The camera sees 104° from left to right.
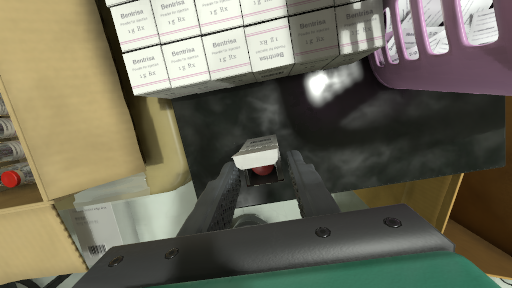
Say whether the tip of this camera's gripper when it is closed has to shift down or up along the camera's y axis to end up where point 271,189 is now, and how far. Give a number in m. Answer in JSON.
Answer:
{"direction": "down", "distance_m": 0.037}

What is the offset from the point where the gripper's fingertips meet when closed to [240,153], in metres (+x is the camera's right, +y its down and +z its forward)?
(-0.019, -0.014, -0.021)

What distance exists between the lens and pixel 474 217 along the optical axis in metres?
0.489

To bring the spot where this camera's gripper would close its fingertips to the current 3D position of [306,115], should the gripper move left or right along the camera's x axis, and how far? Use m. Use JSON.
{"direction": "right", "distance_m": 0.054}

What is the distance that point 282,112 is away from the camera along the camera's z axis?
0.244m

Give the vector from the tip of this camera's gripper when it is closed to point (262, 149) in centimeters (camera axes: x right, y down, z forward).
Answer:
(-0.1, -1.8, -2.3)

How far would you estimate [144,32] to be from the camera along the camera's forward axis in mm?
173

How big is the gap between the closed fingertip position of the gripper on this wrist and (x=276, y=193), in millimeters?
91

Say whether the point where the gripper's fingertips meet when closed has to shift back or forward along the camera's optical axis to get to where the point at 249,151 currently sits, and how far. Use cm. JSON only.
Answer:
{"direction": "back", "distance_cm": 1.9}

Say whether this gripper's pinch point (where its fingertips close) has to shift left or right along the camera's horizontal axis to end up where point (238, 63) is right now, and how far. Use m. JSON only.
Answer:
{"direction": "left", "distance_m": 0.022}

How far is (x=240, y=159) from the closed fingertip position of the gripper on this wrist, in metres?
0.040

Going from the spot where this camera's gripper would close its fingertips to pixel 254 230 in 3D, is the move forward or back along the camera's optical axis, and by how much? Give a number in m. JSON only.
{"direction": "back", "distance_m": 0.114}

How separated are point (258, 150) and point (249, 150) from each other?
0.052 feet

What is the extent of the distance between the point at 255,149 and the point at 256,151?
1.7 centimetres

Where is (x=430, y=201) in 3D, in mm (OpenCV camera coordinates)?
(314, 104, 363)

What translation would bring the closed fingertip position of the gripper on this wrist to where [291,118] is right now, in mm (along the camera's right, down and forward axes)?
(36, -53, 60)

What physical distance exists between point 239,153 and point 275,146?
0.099 feet

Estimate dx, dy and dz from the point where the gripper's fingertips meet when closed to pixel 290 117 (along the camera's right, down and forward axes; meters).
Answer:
(0.035, -0.054, 0.060)

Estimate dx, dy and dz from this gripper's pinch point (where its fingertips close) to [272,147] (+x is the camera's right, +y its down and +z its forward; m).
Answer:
(0.007, -0.019, -0.023)

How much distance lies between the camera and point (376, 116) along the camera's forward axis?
0.777 ft
